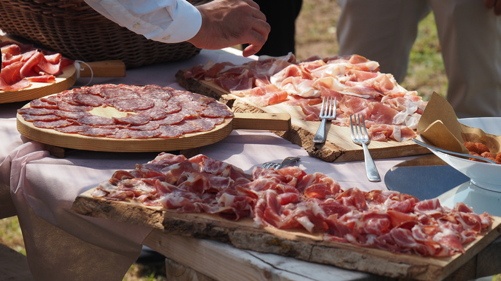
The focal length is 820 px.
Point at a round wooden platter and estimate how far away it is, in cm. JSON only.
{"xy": [151, 142], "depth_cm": 169.9}
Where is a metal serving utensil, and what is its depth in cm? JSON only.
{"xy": [453, 152], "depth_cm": 149.7}
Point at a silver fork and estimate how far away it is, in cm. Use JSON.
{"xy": [363, 142], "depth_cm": 175.3}
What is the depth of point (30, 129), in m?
1.739
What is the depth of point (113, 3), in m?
1.738
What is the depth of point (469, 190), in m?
1.542
